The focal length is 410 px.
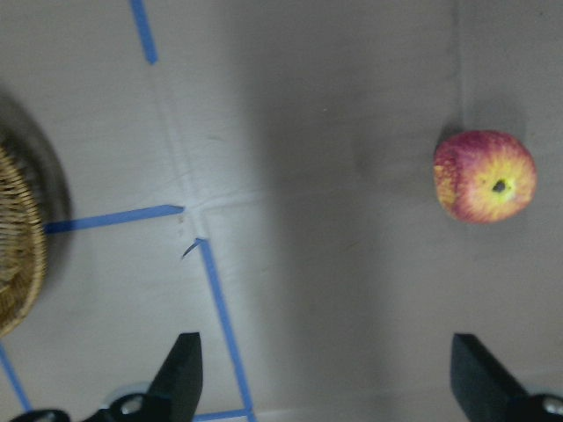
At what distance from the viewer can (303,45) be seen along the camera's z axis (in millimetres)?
305

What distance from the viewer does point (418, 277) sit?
1.252 feet

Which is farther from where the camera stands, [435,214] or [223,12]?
[435,214]

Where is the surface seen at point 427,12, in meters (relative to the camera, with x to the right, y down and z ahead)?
(0.100, -0.144, 0.297)

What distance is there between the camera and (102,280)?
381mm

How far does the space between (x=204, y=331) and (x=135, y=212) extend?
136 millimetres

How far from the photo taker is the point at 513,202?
0.294 m

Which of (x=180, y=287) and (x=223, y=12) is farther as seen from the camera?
(x=180, y=287)

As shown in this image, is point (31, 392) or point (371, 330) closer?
point (371, 330)

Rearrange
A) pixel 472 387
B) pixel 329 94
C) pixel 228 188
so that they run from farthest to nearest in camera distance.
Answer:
pixel 228 188 > pixel 329 94 > pixel 472 387

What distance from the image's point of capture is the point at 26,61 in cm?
30.9

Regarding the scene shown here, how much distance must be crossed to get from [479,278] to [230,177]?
24.8 centimetres

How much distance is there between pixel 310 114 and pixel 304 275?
147 millimetres

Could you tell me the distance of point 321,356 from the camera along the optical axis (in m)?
0.414

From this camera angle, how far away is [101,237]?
0.365 metres

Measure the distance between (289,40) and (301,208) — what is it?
0.136 meters

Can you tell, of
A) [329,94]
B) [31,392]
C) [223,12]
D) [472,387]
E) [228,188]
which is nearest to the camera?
[472,387]

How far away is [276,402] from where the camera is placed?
43.5cm

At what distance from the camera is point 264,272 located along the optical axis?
0.379 m

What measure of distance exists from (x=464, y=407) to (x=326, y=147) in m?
0.240

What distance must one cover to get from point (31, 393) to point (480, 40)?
0.538 m

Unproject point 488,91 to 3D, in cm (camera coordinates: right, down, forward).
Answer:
(15.6, -9.3, 32.0)

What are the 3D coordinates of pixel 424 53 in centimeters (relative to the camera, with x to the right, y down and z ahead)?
(10.1, -11.9, 30.8)
